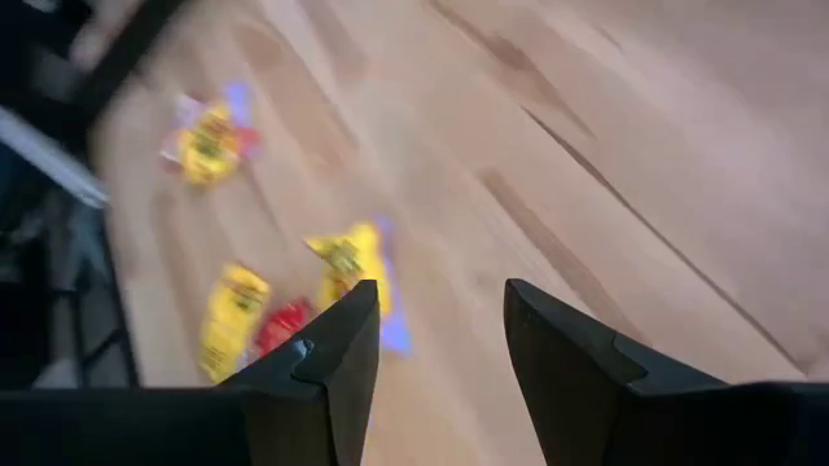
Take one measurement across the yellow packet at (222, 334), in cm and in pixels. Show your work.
True size ~ 8.0 cm
Edge pixels: (206, 370), (251, 272)
Apparent size = sqrt((251 - 206)**2 + (370 - 272)**2) = 108 px
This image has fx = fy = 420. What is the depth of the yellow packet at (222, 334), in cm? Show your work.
Depth = focal length * true size / apparent size = 420 * 8.0 / 108 = 31.1 cm
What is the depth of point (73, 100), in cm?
50.0
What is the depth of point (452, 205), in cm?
24.2
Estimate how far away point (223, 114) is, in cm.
37.5
